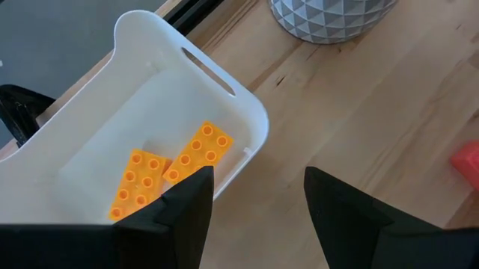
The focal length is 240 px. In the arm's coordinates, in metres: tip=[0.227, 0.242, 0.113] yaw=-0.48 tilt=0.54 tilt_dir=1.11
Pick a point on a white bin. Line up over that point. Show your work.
White bin: at (142, 107)
Going straight down, the gripper lands at: (253, 181)
Error right in the image: about -0.110 m
Error up in the image: about 0.072 m
Image right, in the arm's axes = (cos(yaw), sin(yaw)) = (cos(-0.48), sin(-0.48)) = (0.887, -0.462)
Image up, in the arm's axes = (-sin(yaw), cos(yaw)) = (0.462, 0.887)
Move = error right * image right + error up * image up = -0.110 * (0.887, -0.462) + 0.072 * (0.462, 0.887) = (-0.064, 0.115) m
New position = tip + move = (0.227, 0.242) + (-0.064, 0.115) = (0.163, 0.357) m
Length of the move = sqrt((-0.064)^2 + 0.115^2) = 0.132 m
Lined up to begin with (within 0.02 m)? 0.132 >= 0.02, so no
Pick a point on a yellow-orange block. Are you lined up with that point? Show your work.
Yellow-orange block: at (140, 187)
Going straight down, the gripper lands at: (253, 181)
Error right in the image: about -0.099 m
Error up in the image: about -0.005 m
Image right, in the arm's axes = (cos(yaw), sin(yaw)) = (cos(-0.48), sin(-0.48)) = (0.887, -0.462)
Image up, in the arm's axes = (-sin(yaw), cos(yaw)) = (0.462, 0.887)
Move = error right * image right + error up * image up = -0.099 * (0.887, -0.462) + (-0.005) * (0.462, 0.887) = (-0.090, 0.041) m
New position = tip + move = (0.227, 0.242) + (-0.090, 0.041) = (0.137, 0.283) m
Length of the move = sqrt((-0.090)^2 + 0.041^2) = 0.099 m
Lined up (within 0.02 m)? 0.099 >= 0.02, so no
